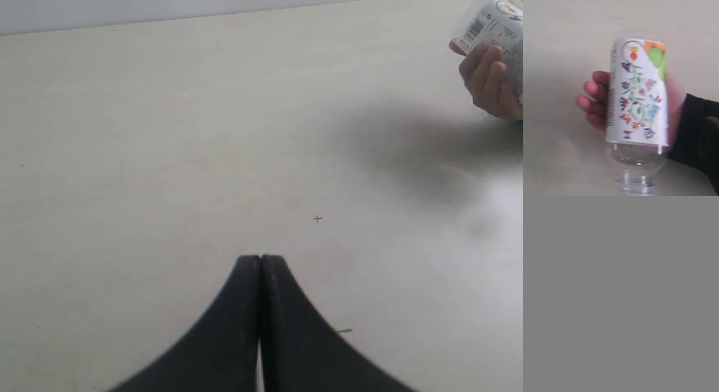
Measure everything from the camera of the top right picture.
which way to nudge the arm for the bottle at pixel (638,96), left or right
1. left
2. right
2

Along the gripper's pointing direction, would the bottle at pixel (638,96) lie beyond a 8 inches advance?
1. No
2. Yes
1

